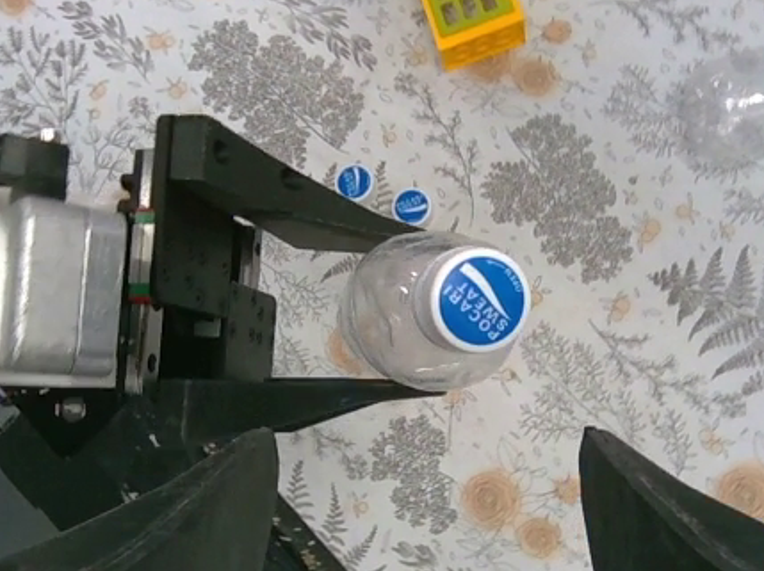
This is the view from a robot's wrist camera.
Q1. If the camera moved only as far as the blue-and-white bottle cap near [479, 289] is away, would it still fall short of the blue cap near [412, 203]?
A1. yes

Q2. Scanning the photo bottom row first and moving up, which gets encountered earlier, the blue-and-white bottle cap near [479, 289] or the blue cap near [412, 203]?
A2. the blue-and-white bottle cap

